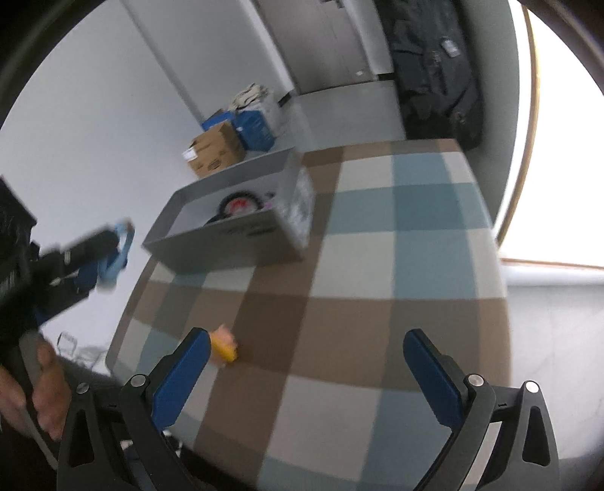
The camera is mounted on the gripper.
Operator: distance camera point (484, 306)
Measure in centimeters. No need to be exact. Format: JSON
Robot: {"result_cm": 12}
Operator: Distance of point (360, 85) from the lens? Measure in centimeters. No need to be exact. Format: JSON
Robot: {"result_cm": 177}
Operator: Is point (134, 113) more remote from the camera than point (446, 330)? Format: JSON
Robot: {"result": true}
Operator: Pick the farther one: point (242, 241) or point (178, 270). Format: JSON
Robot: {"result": "point (178, 270)"}
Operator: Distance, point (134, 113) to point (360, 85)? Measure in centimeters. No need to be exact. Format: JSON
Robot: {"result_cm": 200}
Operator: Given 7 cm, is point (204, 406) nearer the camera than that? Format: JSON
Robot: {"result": false}
